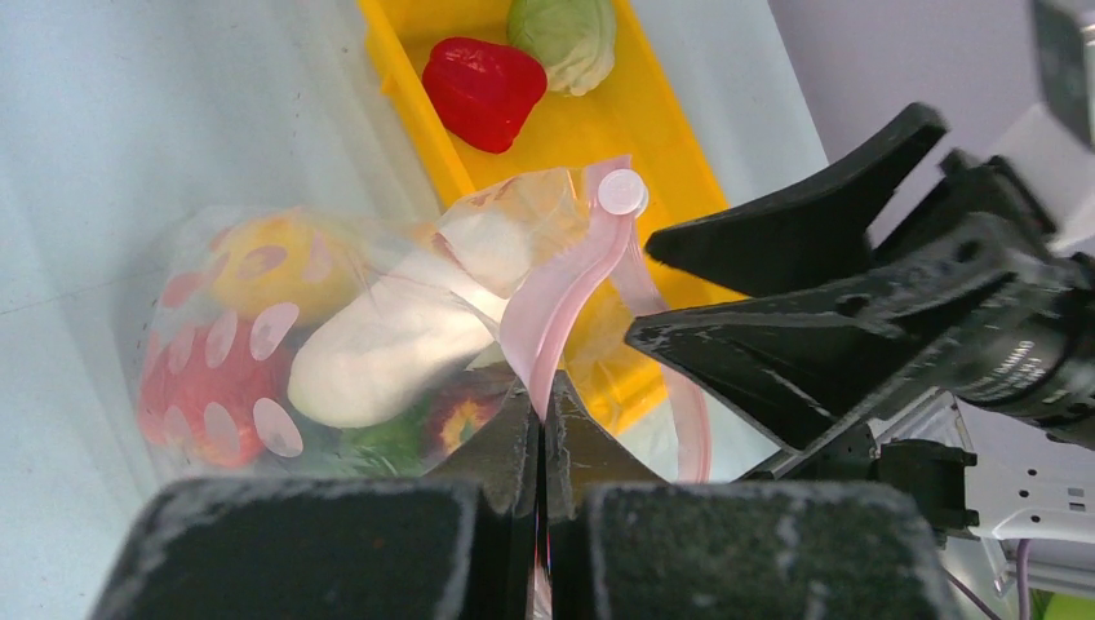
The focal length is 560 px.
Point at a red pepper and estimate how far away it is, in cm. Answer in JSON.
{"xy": [484, 80], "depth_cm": 41.5}
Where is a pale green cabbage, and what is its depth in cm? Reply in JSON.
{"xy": [561, 29], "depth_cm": 44.0}
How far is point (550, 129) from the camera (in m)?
0.507
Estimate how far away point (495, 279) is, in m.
0.213
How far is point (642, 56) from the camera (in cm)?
50.5
